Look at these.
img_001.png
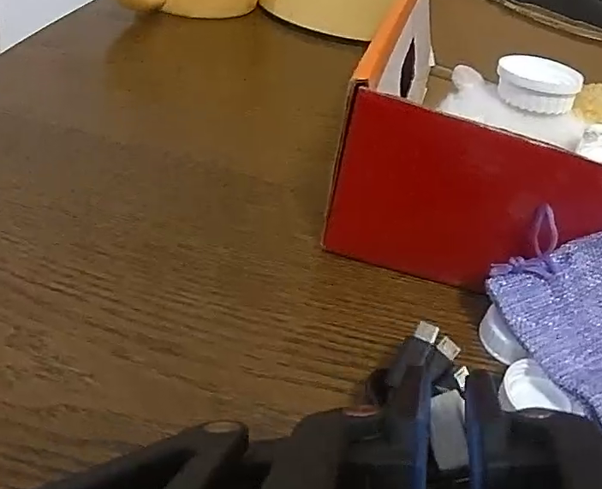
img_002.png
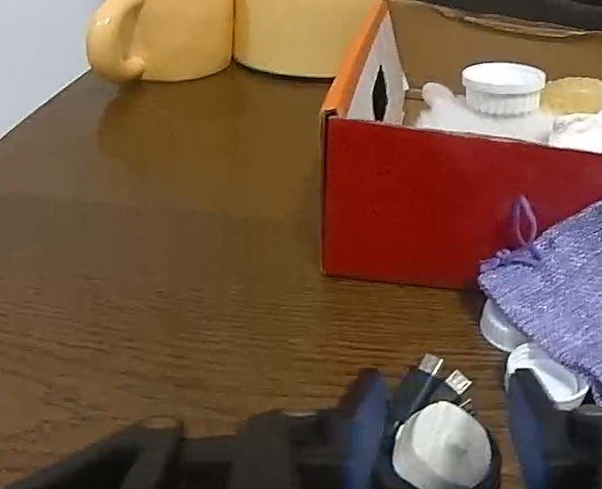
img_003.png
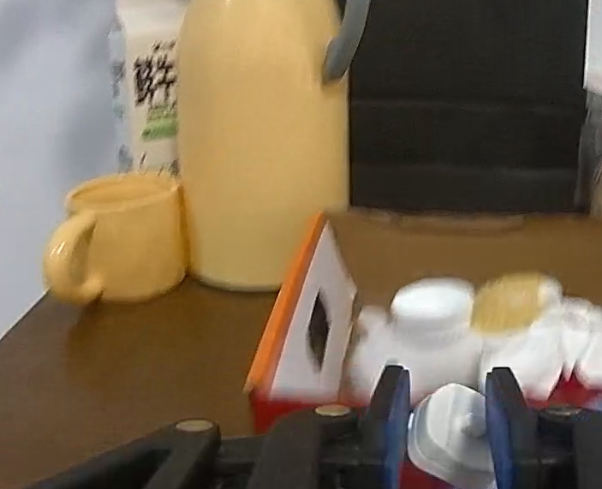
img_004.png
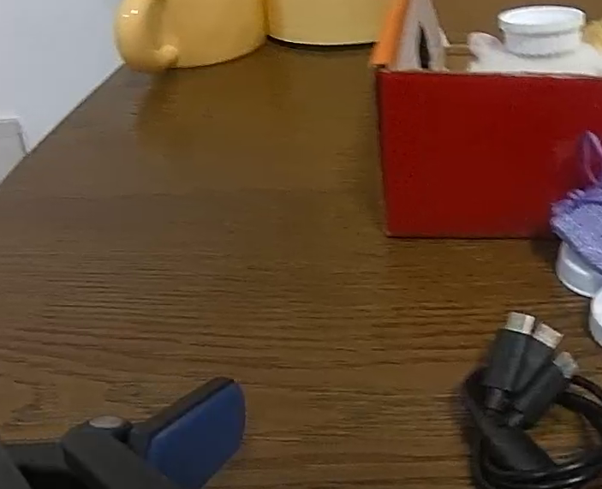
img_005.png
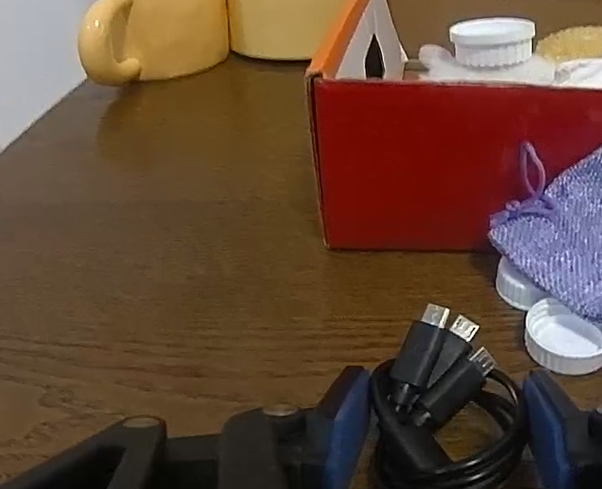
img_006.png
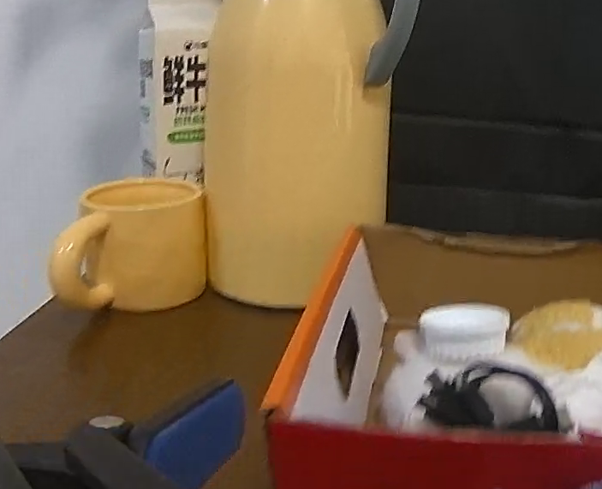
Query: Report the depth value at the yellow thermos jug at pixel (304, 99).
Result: around 0.419m
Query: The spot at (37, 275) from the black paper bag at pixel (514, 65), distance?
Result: around 0.642m
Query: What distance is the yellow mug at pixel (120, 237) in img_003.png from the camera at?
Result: around 0.472m
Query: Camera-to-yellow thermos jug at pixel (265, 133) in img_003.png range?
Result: around 0.461m
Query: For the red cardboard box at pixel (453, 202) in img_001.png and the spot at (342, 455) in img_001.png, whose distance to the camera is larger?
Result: the red cardboard box at pixel (453, 202) in img_001.png
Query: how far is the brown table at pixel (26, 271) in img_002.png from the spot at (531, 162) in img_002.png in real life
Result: around 0.217m
